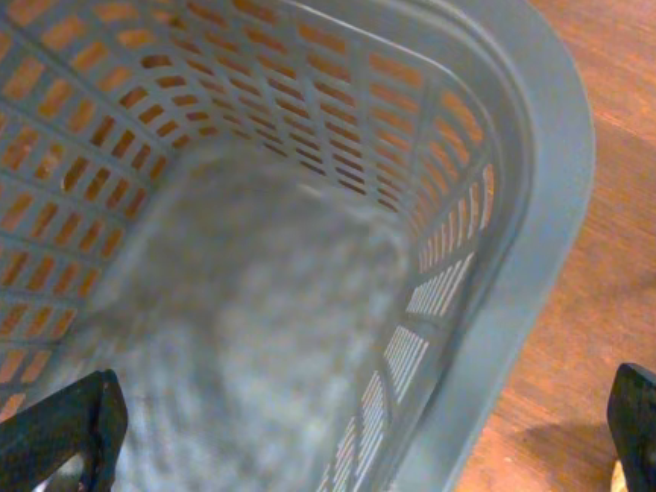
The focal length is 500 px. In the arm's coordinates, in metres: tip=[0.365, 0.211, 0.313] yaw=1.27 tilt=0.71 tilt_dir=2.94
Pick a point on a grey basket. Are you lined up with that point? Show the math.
Grey basket: pixel (87, 59)
Going straight down, the gripper lands at: (403, 357)
Gap right in the image ≈ -0.192 m
Gap up in the image ≈ 0.179 m
Image right, in the arm's axes = (cos(yaw), sin(yaw)) = (cos(1.27), sin(1.27)) = (0.296, 0.955)
Image up, in the arm's axes = (-sin(yaw), cos(yaw)) = (-0.955, 0.296)
Move = gap right × image right + gap up × image up = -0.192 × (0.296, 0.955) + 0.179 × (-0.955, 0.296) = (-0.228, -0.130) m
New position = tip + move = (0.365, 0.211) + (-0.228, -0.130) = (0.137, 0.081) m
Distance to move = √((-0.228)² + (-0.130)²) = 0.262 m
Lined up (within 0.02 m)? 0.262 ≥ 0.02, so no
